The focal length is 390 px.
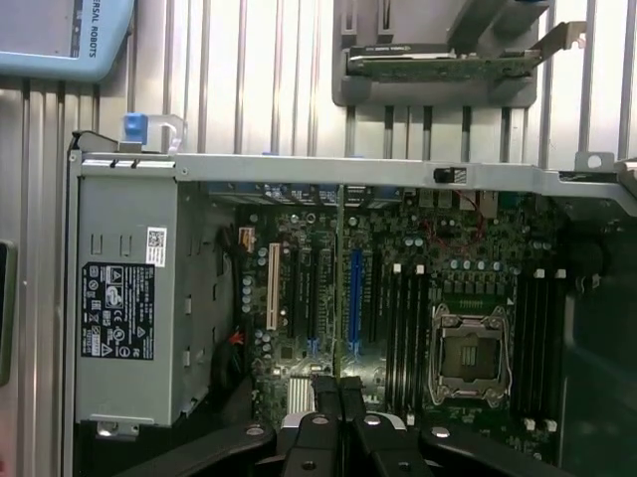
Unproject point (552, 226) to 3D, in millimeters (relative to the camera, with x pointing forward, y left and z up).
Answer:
(383, -231, 17)

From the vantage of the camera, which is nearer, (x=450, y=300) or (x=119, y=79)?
(x=450, y=300)

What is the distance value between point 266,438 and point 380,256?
0.995 feet

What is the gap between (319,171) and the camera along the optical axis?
24.3cm

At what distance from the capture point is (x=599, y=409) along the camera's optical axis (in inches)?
12.94

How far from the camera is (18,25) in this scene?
0.395m

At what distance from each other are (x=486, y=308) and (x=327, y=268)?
6.36 inches

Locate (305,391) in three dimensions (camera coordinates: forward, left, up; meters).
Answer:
(0.393, 0.013, -0.149)

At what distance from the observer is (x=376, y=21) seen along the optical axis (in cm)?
39.6

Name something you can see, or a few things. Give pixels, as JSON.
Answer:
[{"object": "ram", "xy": [340, 288]}]

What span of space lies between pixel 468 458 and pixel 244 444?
0.052m

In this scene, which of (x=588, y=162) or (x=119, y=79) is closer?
(x=588, y=162)

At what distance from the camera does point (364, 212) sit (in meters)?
0.392

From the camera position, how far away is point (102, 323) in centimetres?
25.8

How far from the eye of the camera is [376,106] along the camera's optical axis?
408 millimetres

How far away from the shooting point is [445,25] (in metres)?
0.396

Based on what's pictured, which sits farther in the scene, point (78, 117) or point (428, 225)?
point (78, 117)

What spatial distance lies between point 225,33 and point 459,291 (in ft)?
1.186
